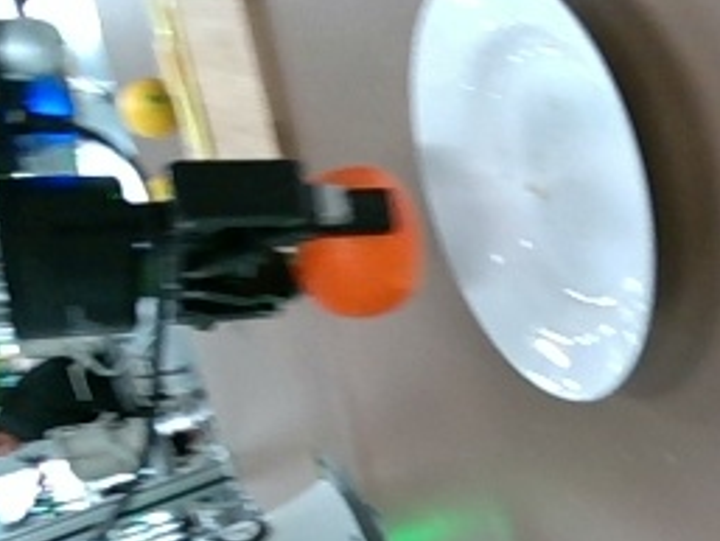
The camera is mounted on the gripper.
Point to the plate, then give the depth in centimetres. (x=536, y=177), 59.2 cm
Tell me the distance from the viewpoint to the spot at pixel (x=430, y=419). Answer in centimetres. 87.0 cm.
